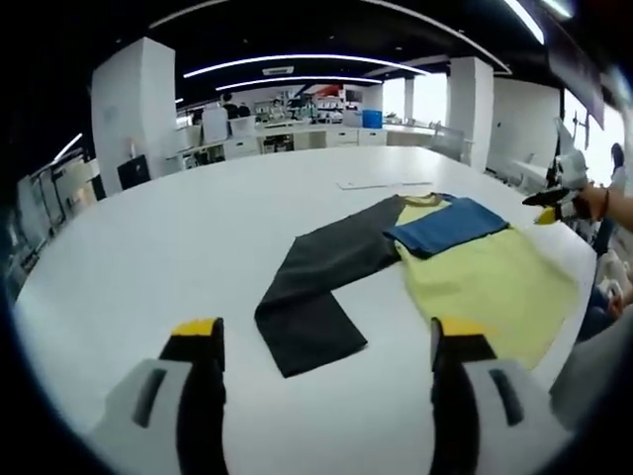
Query: Find the distance between the white table at [148, 258] and the camera. Use cm. Leave out the unit.
Result: 29.3
Query: how about the spot at [254, 185], is it farther than 30 cm from the camera
Result: yep
Query: quick check: the spot at [428, 152] or the garment at [435, 262] closer to cam?
Result: garment at [435, 262]
Query: Based on this photo, what's the distance between the spot at [238, 162] and the white table at [148, 258] in cm? Leave out the unit.
Result: 69.6
Query: Is the spot at [193, 331] more than 17 cm from where the picture was taken?
Result: nope
